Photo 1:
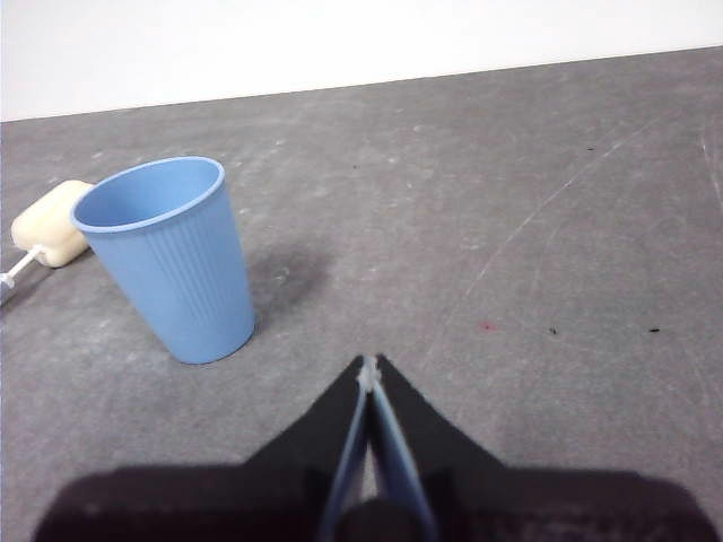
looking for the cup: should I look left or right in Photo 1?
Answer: Left.
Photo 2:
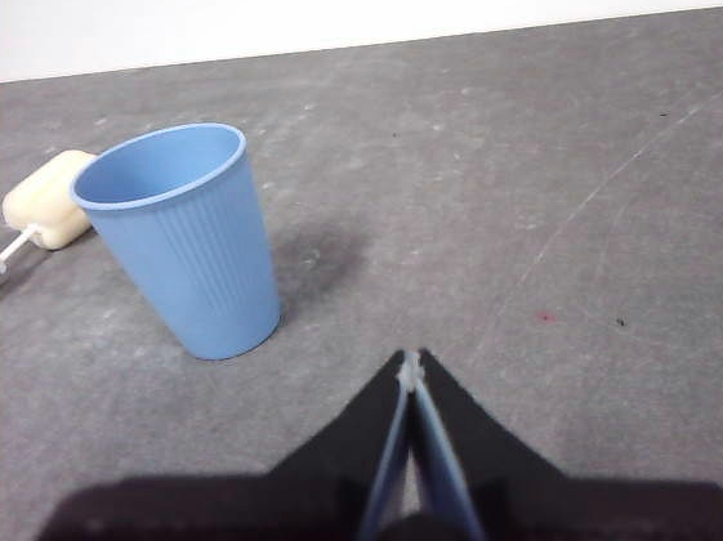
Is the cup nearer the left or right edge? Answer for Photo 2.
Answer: Left.
